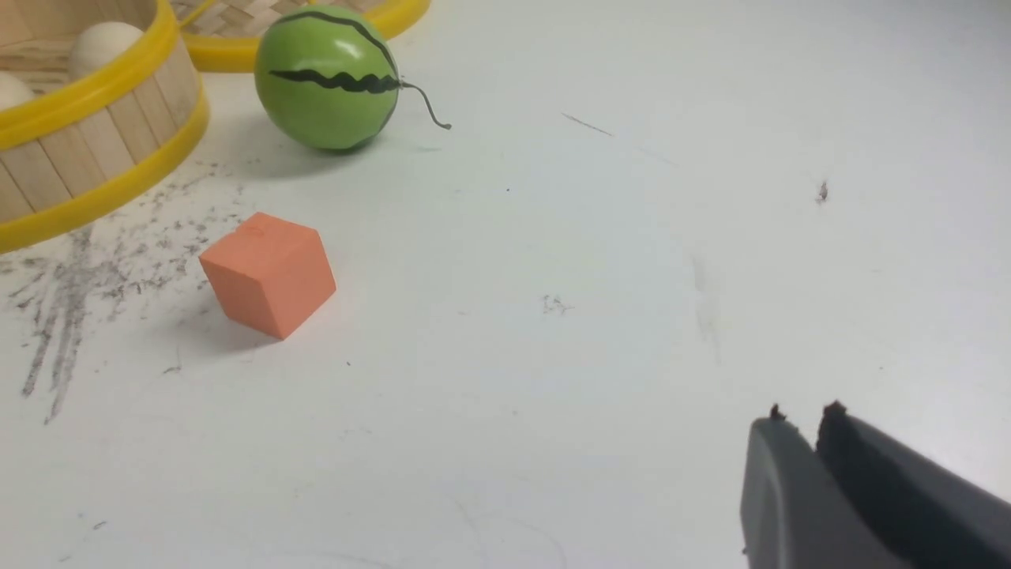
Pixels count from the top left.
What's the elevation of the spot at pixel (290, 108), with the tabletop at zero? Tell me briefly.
It's 41 mm up.
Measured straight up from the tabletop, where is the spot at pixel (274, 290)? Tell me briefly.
Its height is 26 mm.
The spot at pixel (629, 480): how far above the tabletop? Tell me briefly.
It's 0 mm up.
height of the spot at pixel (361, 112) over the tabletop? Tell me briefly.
It's 33 mm up.
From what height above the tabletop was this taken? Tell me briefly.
The camera is at 219 mm.
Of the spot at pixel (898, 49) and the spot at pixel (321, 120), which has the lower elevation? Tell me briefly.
The spot at pixel (898, 49) is lower.
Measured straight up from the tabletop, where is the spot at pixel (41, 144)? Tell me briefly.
Its height is 48 mm.
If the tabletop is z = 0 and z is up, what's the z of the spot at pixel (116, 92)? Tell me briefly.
Its height is 54 mm.
